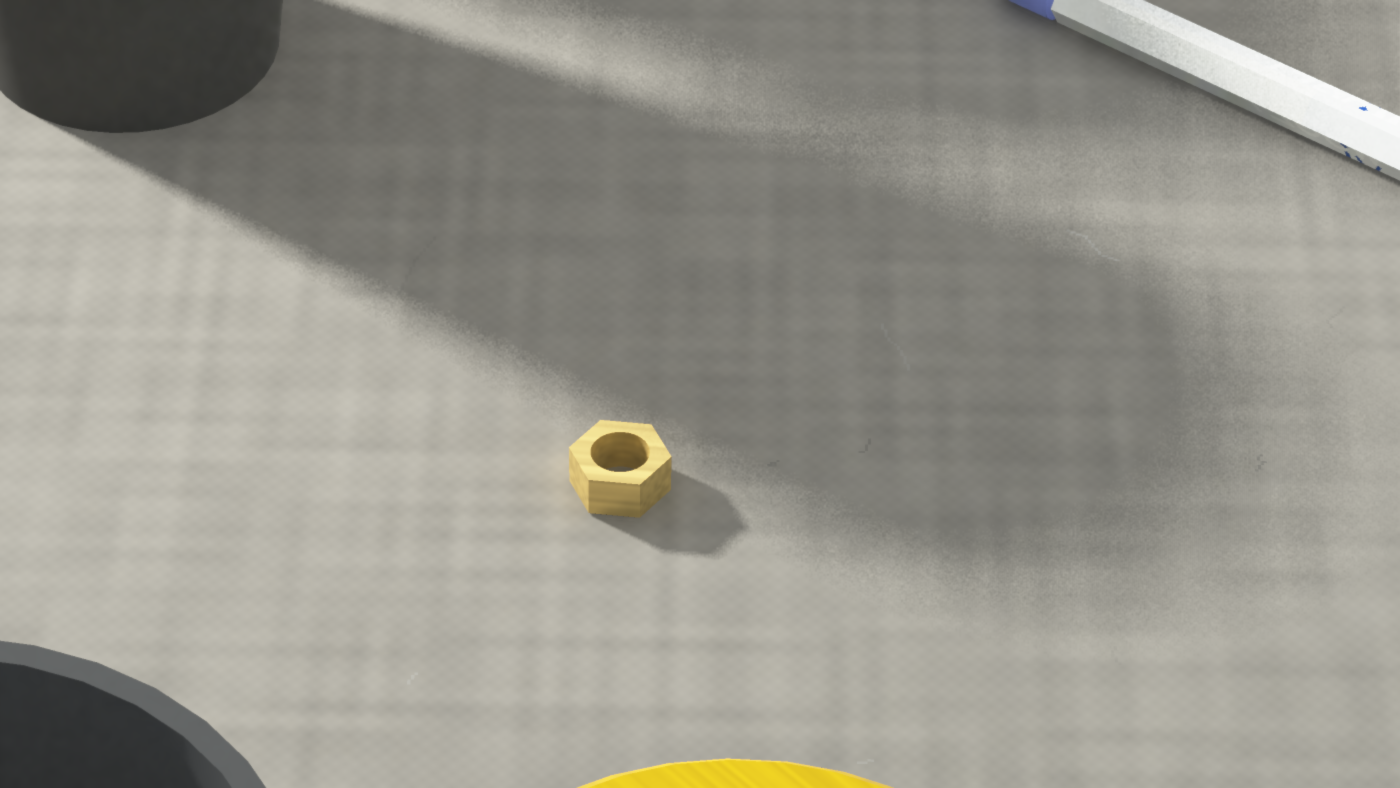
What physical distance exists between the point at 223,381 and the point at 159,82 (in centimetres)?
6.1

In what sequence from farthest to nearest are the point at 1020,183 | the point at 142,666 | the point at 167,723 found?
the point at 1020,183
the point at 142,666
the point at 167,723

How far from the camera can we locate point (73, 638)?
604 millimetres

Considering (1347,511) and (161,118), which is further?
(161,118)

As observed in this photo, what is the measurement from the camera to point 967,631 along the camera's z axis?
607mm

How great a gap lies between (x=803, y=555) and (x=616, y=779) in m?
0.088

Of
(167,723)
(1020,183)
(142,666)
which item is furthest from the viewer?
(1020,183)

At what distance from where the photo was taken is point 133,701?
1.458 ft

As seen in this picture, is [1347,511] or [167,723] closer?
[167,723]

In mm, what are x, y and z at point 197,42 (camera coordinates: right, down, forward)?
(-78, -55, 679)

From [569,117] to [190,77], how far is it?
60 mm

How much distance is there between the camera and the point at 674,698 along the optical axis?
597 millimetres

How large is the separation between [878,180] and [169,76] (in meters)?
0.112

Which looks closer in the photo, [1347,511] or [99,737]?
[99,737]

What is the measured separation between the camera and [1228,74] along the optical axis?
0.692 metres

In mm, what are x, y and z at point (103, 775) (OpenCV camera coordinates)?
(-62, 40, 452)

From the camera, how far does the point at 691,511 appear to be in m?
0.625

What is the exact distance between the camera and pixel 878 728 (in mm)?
593

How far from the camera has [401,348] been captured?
0.651 m

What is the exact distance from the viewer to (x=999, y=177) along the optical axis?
68.3 cm

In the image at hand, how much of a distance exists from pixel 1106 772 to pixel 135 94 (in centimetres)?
19.8

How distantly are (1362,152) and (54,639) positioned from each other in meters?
0.220

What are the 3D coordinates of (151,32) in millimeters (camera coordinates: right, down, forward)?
(-85, -56, 673)
